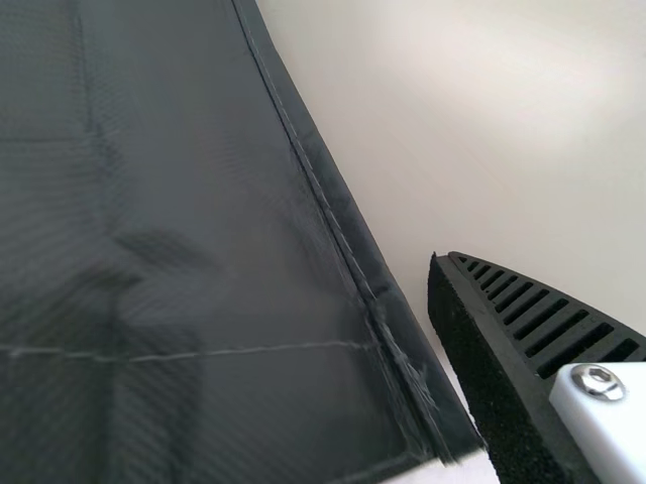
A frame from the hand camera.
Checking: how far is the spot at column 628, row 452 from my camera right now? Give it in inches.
2.1
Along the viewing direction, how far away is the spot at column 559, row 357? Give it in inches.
2.8
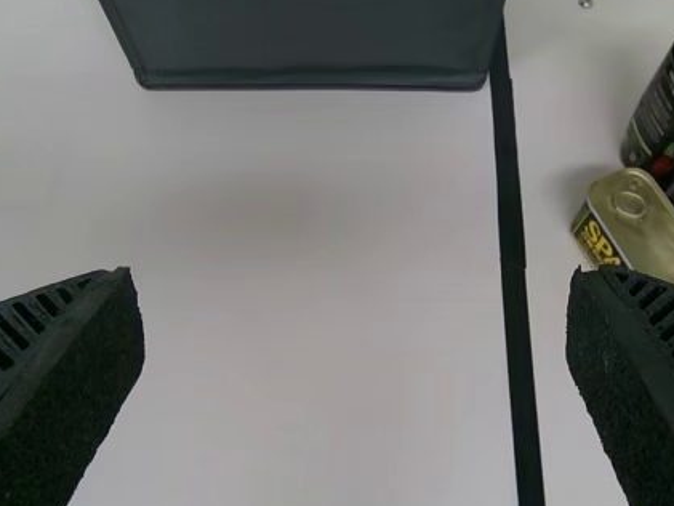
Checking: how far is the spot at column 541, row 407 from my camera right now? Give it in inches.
16.5
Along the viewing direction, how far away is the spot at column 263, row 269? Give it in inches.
18.5
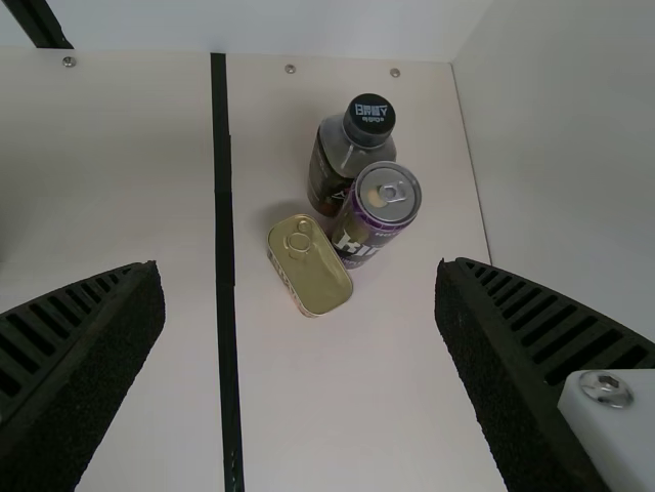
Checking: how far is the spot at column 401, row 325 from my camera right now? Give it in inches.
17.5
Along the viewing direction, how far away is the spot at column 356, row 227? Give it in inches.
13.2
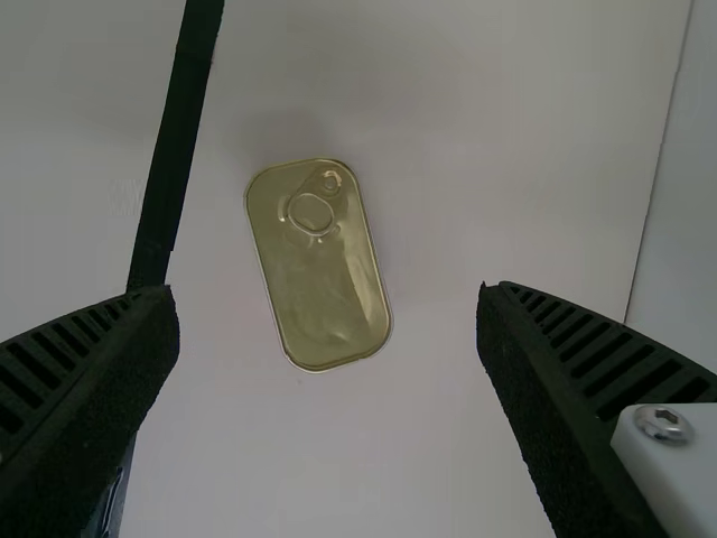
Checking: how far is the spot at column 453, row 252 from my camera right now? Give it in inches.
10.9
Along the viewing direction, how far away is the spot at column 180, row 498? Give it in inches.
9.7
